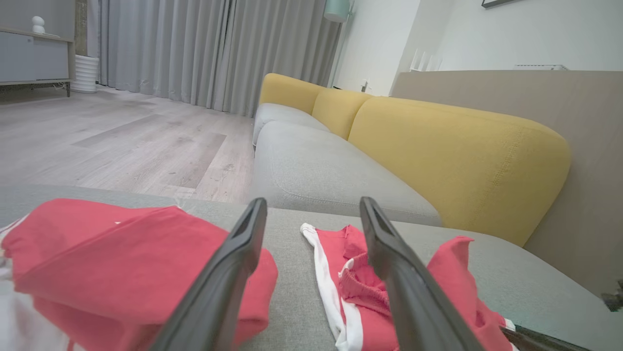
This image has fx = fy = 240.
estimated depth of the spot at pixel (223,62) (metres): 3.13
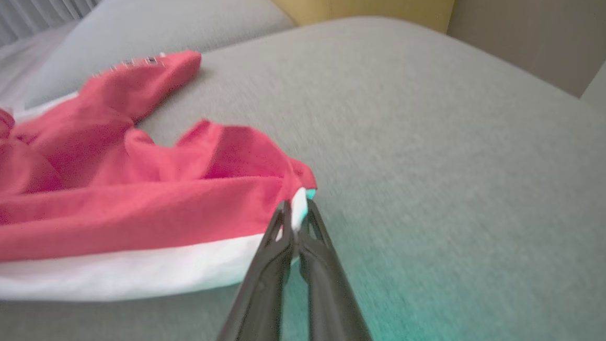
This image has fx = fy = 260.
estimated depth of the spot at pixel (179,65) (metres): 0.24
